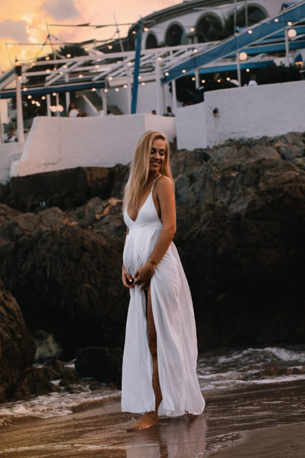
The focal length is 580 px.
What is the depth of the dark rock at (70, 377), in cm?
766.2
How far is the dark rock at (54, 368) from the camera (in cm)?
836.7
